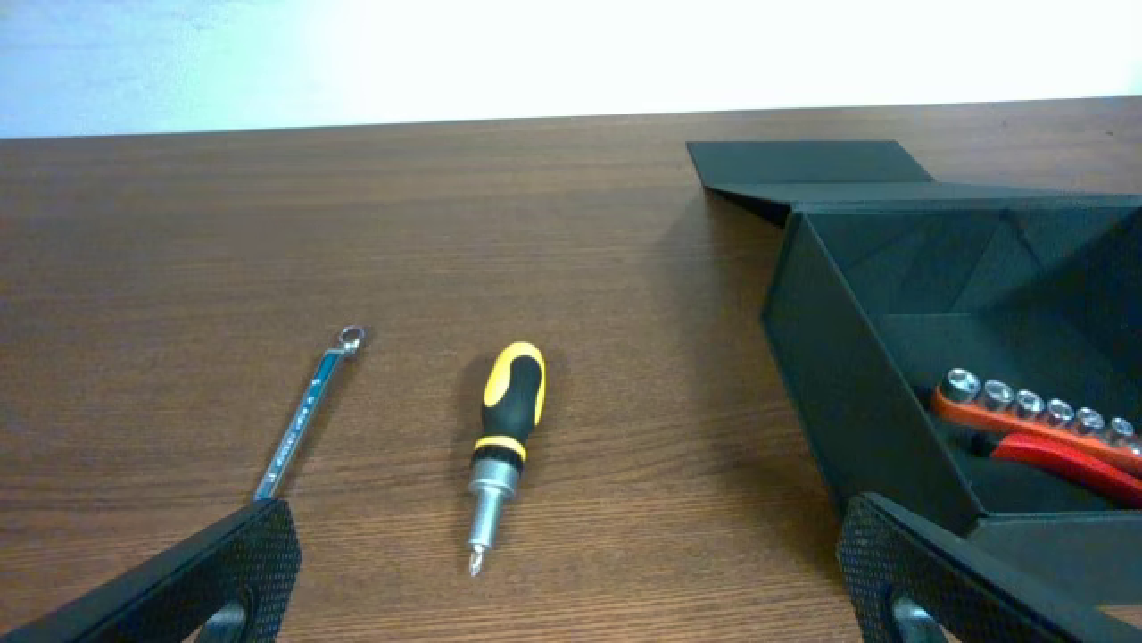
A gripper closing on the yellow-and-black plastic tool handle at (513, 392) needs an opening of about 1.1 inches.
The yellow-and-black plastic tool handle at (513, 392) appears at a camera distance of 11.1 inches.
